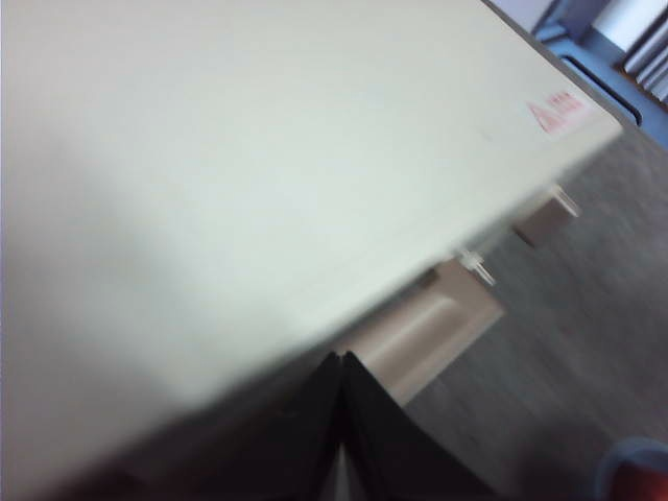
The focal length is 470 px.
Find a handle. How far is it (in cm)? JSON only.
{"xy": [428, 333], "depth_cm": 14.2}
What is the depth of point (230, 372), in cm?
11.0
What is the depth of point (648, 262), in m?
0.542
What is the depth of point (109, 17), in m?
0.158
